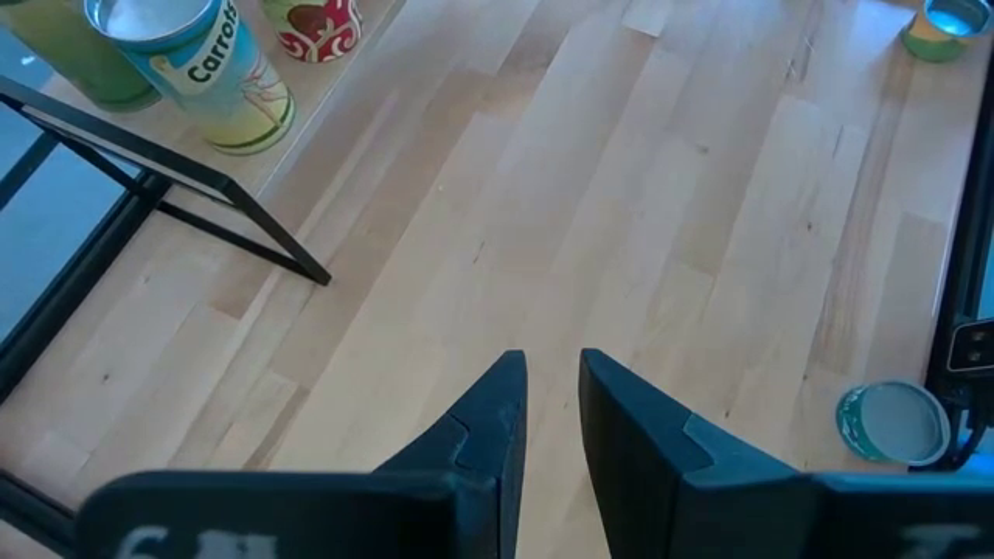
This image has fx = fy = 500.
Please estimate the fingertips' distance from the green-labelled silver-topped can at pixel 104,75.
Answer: 37.5 centimetres.
